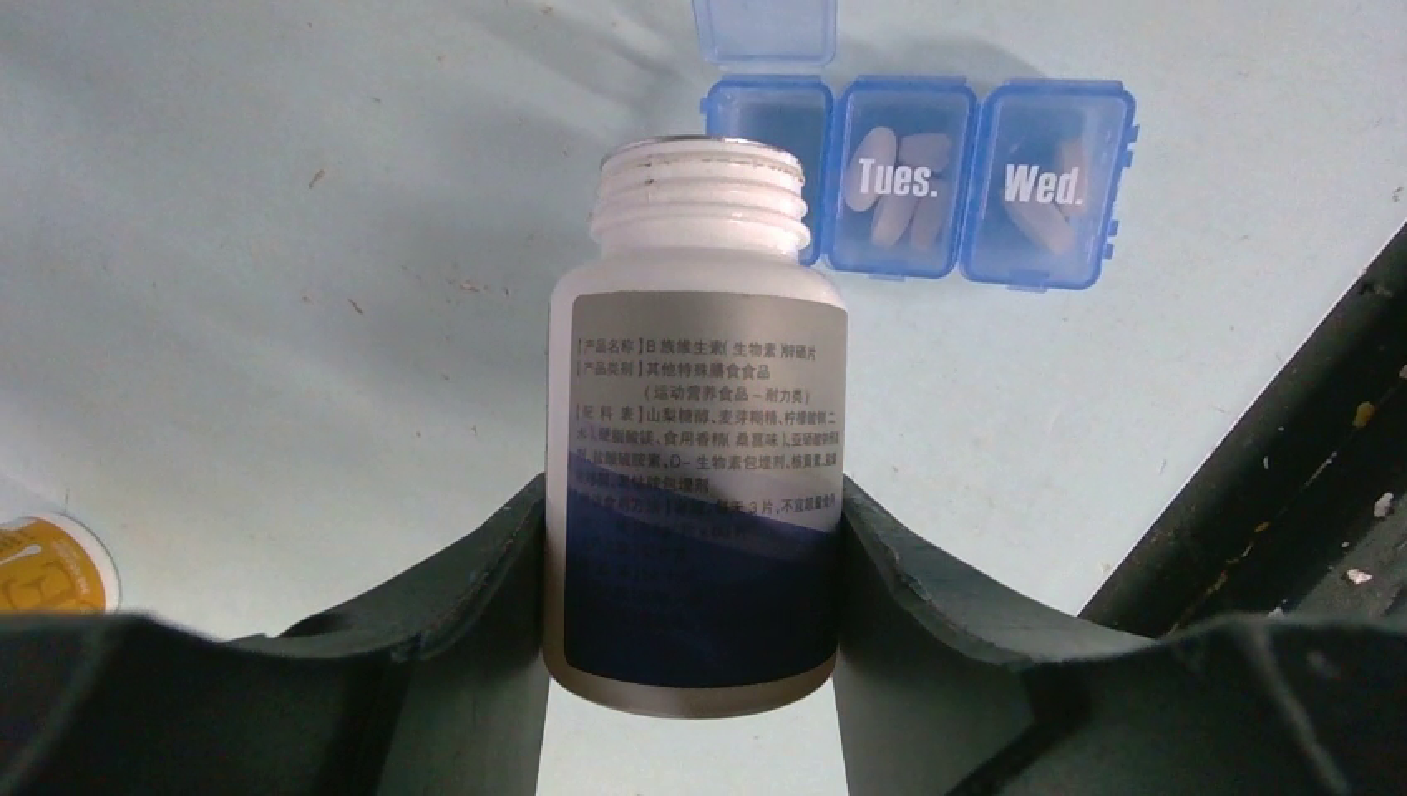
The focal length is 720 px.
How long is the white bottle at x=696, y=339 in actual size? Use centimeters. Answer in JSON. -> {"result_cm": 8.2}
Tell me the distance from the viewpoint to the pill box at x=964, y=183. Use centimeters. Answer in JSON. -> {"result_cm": 14.7}
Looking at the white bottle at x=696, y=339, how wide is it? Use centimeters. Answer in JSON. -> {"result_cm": 4.5}
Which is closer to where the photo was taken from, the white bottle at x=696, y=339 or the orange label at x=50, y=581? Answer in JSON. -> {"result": "white bottle"}
